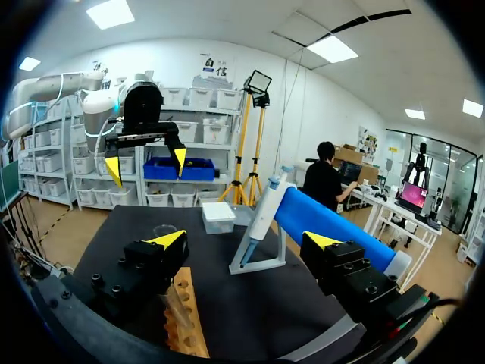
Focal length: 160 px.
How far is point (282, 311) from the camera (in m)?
0.260
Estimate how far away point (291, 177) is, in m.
2.832
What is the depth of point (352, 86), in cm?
254.1
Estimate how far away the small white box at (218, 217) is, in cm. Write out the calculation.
Real size ≈ 11.2 cm
Endpoints: (203, 218), (235, 217)
Size in the image = sqrt((235 - 203)^2 + (218 - 217)^2) = 32 px
Distance from the camera = focal length * real size / size in the image = 160 * 11.2 / 32 = 56.0 cm
